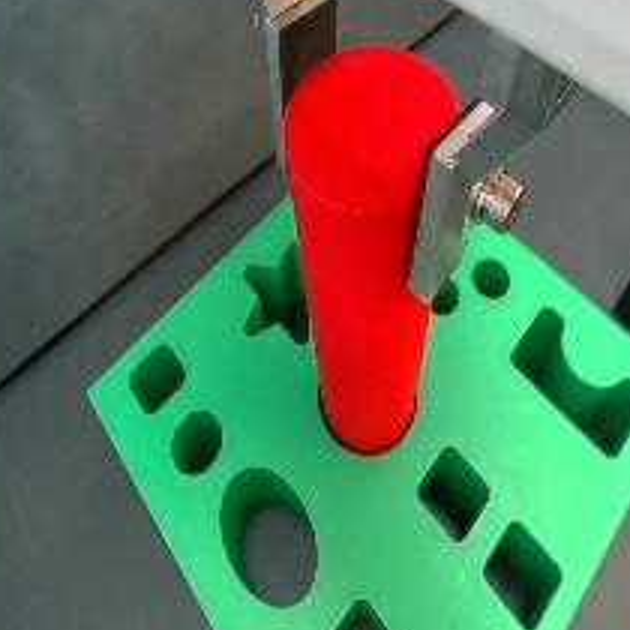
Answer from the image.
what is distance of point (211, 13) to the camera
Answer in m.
0.359m.
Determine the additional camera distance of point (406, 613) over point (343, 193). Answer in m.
0.083m.
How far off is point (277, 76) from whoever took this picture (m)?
0.140m.
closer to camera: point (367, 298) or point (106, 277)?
Point (367, 298).
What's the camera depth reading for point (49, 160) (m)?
0.321m.
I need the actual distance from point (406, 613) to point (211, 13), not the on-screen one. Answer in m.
0.335m.
